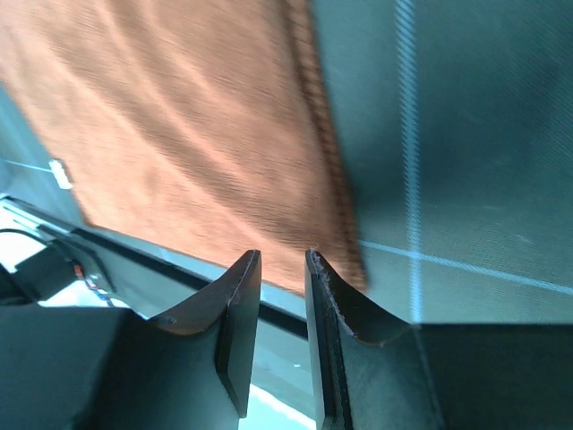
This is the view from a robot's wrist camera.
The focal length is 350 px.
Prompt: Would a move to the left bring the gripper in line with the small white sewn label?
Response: Yes

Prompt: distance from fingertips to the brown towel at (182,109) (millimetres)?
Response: 81

